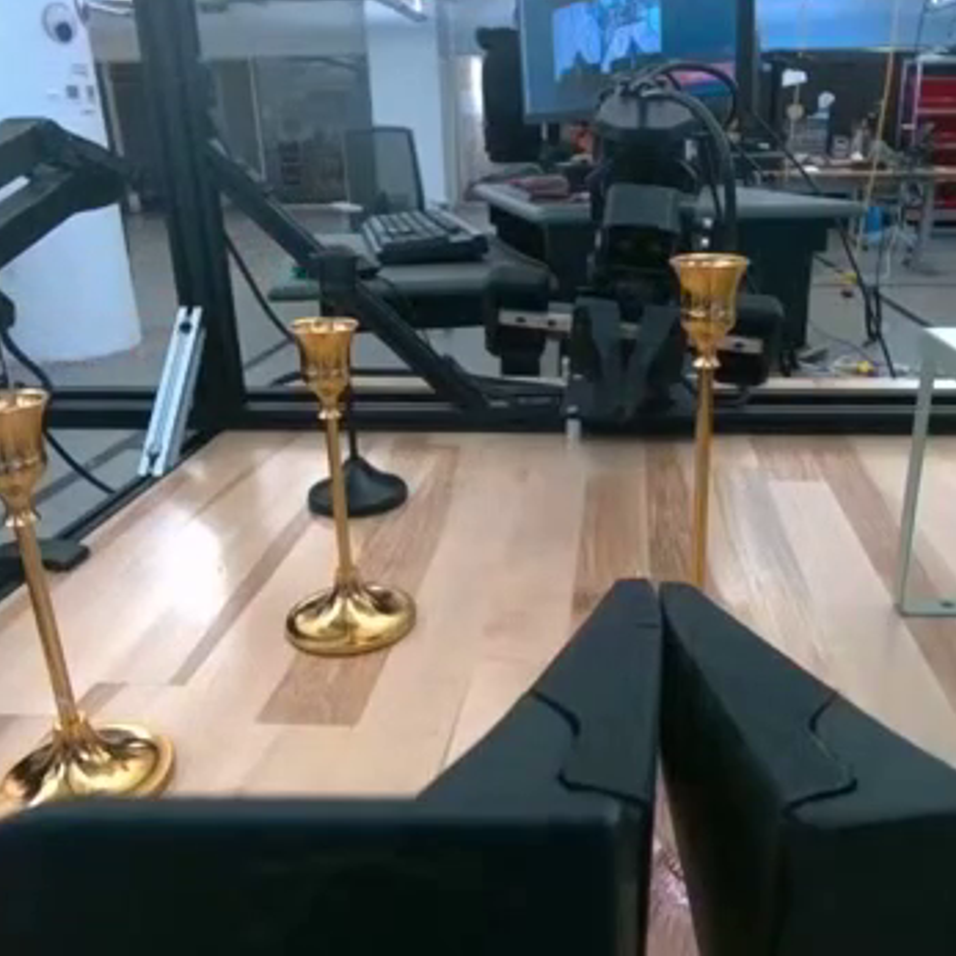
Query: Estimate the left/right move needed to align the gripper with the gold holder at [95, 761]. Use metres.
Result: Looks like 0.201 m left.
Query: The gold holder at [95, 761]: how far in front of the fingers, along the direction the hand points (metres)?
Result: Looks like 0.197 m.
